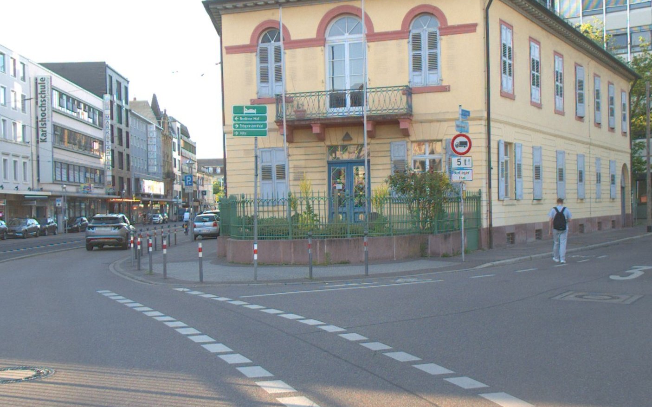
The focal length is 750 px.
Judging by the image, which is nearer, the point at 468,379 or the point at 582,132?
the point at 468,379

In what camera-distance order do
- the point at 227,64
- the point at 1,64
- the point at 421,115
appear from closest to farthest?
1. the point at 421,115
2. the point at 227,64
3. the point at 1,64

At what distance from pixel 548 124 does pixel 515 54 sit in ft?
15.2

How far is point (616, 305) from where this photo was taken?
1107cm

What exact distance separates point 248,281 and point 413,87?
40.7 feet

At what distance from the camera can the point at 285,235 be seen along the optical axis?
67.6 ft

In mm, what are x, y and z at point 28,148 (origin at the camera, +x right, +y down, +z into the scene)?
(-28121, -4996, 70344)

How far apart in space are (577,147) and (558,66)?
14.6 feet

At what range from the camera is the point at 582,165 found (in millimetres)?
36403

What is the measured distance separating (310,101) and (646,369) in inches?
826

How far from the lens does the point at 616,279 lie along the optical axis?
574 inches

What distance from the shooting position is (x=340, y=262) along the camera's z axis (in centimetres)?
1967

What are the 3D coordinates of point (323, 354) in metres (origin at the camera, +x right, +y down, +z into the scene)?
(-0.03, 1.50, 7.80)

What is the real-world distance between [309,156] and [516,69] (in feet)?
28.0

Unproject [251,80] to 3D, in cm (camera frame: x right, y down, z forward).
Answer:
(-275, -435, 2776)

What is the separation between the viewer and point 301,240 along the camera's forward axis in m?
19.9

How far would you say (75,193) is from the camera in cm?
7882

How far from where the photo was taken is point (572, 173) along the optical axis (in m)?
35.2

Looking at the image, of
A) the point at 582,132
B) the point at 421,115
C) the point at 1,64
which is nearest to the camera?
the point at 421,115

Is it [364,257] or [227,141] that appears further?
[227,141]

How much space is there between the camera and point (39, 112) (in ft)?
239

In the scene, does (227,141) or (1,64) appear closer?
(227,141)

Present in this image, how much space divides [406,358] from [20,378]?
3.69 meters
